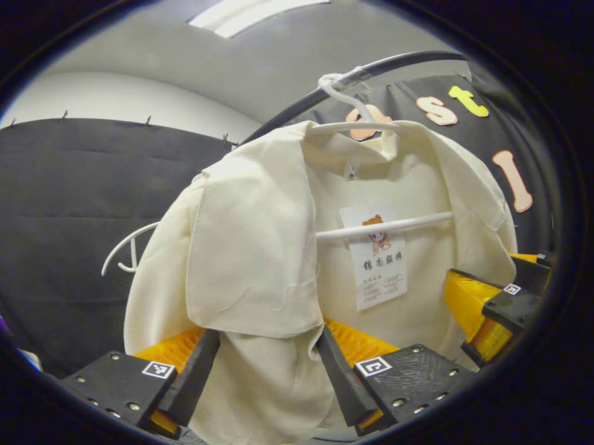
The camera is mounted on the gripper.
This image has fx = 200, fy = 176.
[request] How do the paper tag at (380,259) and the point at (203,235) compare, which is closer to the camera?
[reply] point at (203,235)
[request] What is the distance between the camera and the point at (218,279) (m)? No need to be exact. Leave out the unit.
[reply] 0.10
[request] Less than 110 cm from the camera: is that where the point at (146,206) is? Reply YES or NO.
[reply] YES.
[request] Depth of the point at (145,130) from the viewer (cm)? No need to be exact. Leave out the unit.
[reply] 87
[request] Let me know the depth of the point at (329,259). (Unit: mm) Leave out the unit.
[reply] 144
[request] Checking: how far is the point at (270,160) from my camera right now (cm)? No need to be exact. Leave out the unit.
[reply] 13
